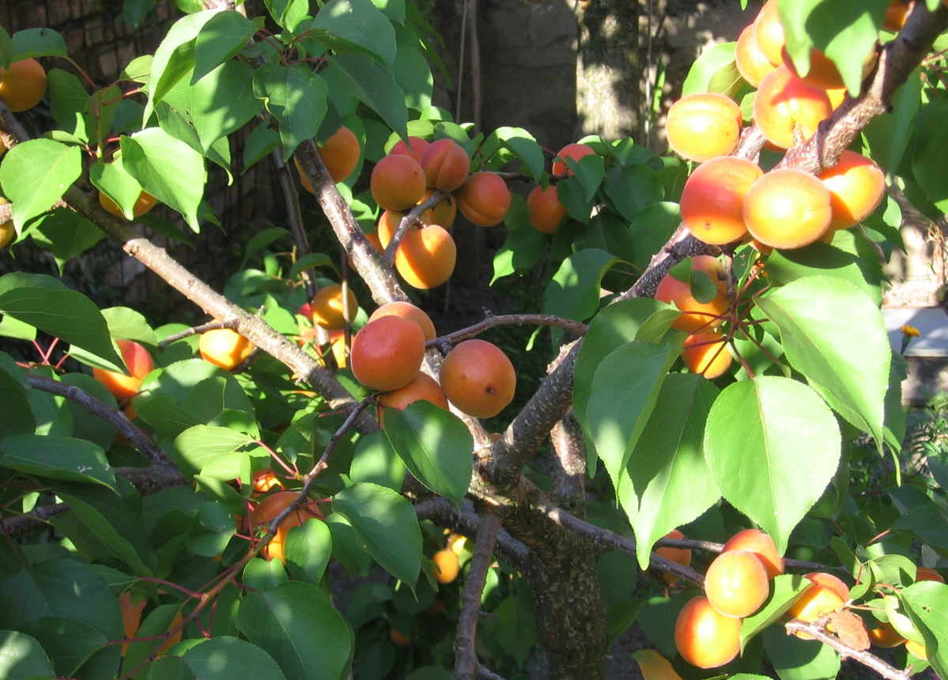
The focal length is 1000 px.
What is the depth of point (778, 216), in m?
0.485
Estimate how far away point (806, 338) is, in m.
0.473
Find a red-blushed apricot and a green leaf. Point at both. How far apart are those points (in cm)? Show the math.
Red-blushed apricot: pixel (787, 209), depth: about 48.3 cm
Green leaf: pixel (772, 451), depth: about 48.5 cm
Gap across the image: about 11.8 cm
Depth gap = 48.5 - 48.3 = 0.2 cm
Straight-line distance = sqrt(gap across the image^2 + depth gap^2) = sqrt(11.8^2 + 0.2^2) = 11.8 cm
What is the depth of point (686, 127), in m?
0.614
